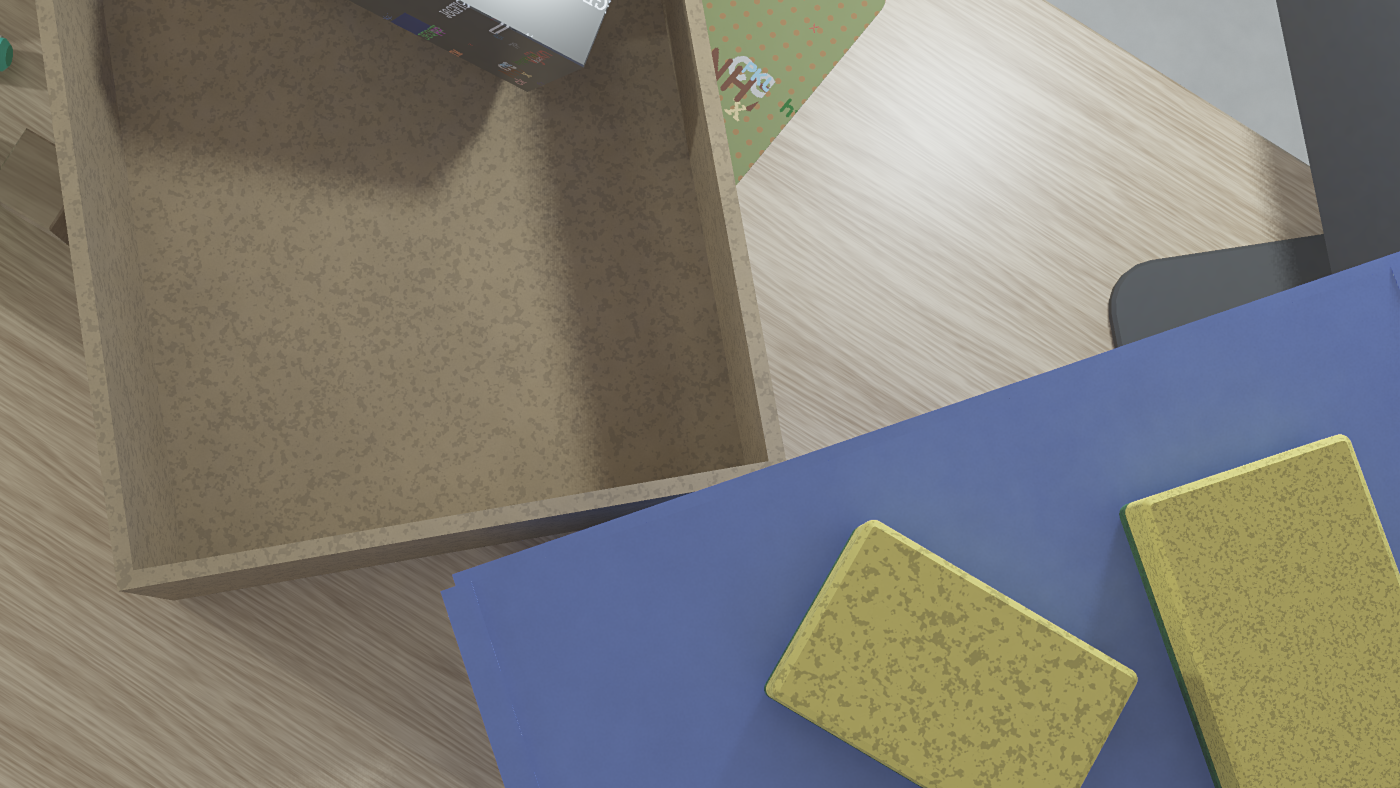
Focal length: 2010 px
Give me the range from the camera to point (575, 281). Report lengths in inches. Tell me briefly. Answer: 40.5 in or so.
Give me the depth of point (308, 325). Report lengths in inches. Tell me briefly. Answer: About 40.1 in.
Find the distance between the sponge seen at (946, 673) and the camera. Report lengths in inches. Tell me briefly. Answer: 21.7 in, roughly.
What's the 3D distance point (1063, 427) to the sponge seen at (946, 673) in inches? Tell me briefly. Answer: I'd say 3.5 in.
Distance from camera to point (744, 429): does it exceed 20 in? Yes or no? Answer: yes
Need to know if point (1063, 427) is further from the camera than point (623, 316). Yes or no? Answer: no
